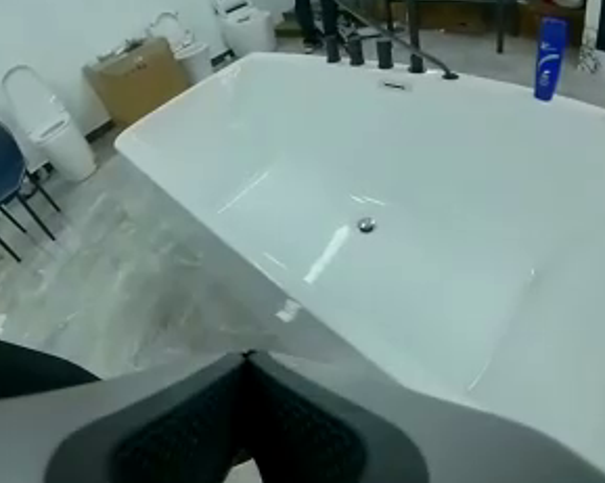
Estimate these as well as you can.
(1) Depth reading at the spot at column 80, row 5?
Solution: 1.86 metres.
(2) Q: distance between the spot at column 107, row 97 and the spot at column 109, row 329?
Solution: 2.05 metres.
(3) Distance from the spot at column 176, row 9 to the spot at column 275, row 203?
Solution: 2.69 metres.
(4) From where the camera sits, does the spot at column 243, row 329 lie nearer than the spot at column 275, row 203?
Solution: Yes.
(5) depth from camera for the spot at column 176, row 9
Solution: 2.48 metres.
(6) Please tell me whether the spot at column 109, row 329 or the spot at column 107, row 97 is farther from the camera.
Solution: The spot at column 107, row 97.
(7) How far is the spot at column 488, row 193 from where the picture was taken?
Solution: 0.85 metres.
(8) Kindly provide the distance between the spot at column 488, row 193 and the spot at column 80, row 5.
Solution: 3.24 metres.
